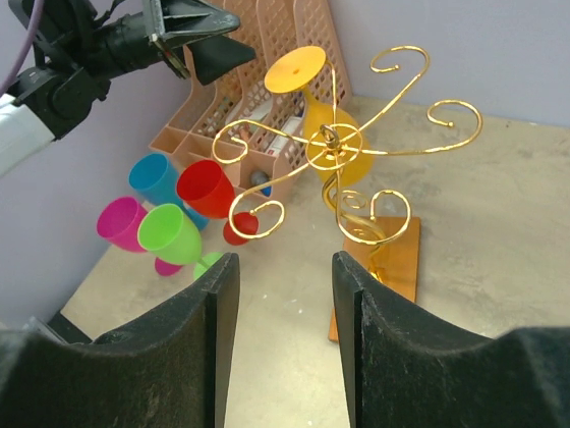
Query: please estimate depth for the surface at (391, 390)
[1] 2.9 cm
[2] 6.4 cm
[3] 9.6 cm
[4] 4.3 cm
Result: 2
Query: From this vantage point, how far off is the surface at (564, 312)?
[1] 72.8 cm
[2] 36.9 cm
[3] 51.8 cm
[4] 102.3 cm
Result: 3
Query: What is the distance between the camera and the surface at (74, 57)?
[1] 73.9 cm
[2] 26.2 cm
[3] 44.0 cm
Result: 3
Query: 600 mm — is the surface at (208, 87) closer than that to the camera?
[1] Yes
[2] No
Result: 2
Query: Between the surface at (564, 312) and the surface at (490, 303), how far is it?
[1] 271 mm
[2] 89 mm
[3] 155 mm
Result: 2
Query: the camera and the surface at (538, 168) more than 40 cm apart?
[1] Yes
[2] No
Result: 1
